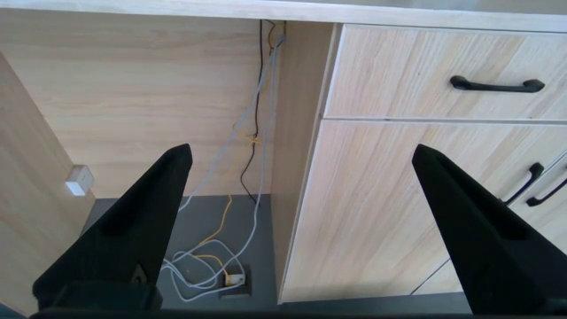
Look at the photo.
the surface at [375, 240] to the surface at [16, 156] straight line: 38.7 in
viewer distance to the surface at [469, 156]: 18.4 in
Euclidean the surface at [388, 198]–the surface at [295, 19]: 14.1 in
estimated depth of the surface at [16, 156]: 33.6 in
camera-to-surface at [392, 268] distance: 30.7 in
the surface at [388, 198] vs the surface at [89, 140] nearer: The surface at [388, 198]
